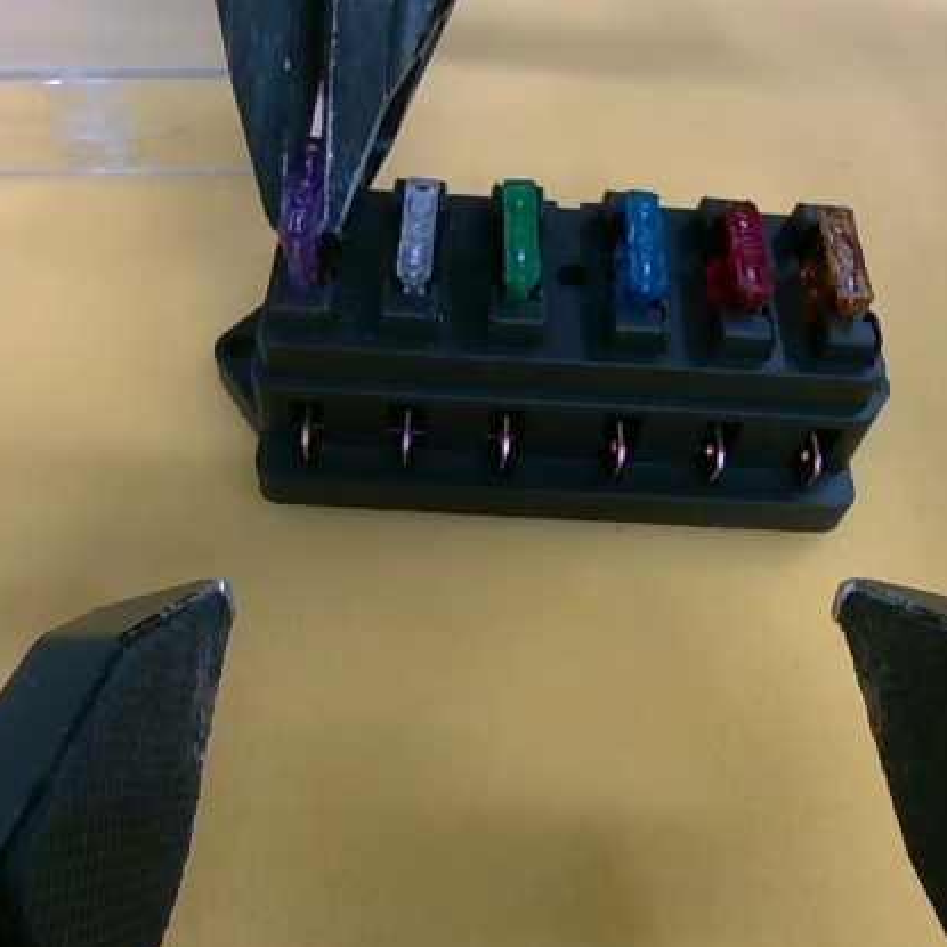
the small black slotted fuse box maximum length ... 103 millimeters
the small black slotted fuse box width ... 48 millimeters
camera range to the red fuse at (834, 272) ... 128 millimeters
